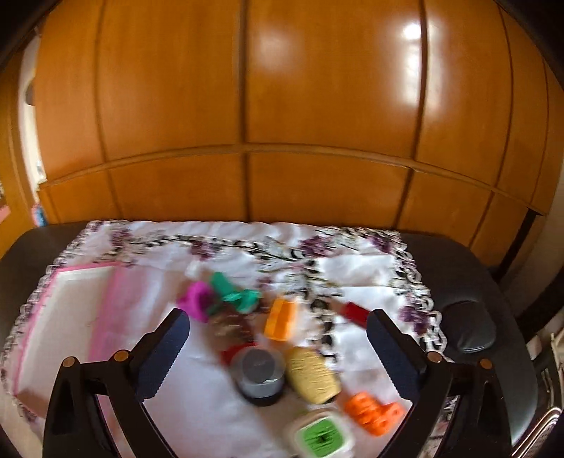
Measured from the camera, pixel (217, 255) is 38 centimeters away.
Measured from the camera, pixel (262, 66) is 30 centimeters away.
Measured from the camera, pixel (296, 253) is 39 centimeters away.
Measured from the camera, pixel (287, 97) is 35 centimeters away.
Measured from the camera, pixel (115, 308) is 27 centimeters away.
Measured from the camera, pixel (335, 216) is 51 centimeters away.
